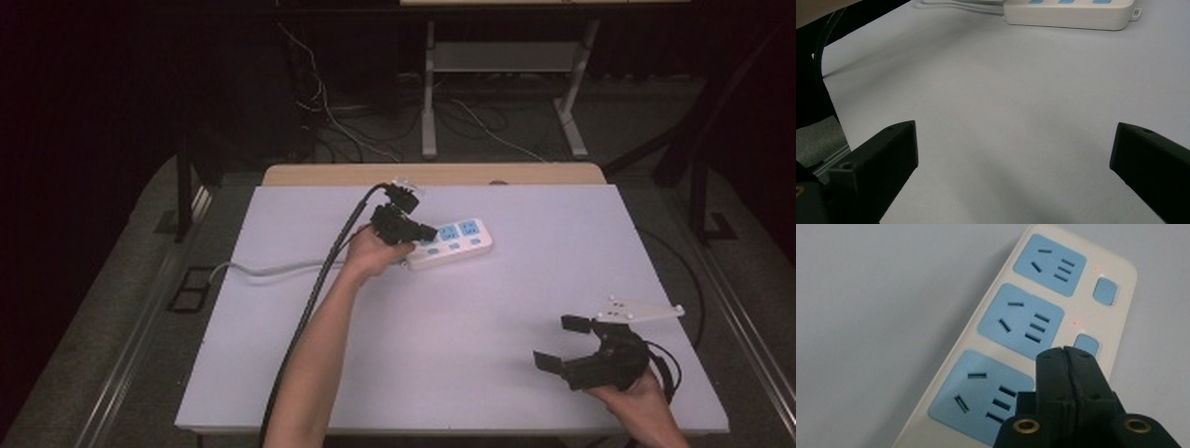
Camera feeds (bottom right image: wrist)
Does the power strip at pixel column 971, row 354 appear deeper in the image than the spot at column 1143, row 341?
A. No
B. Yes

A

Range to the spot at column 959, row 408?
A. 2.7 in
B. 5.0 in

B

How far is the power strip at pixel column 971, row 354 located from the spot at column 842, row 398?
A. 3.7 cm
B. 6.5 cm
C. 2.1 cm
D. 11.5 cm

B

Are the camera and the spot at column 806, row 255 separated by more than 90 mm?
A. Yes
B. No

A

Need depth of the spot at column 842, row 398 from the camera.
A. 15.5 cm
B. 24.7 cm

A

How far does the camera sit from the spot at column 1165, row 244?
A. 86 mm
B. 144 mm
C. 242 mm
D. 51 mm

C

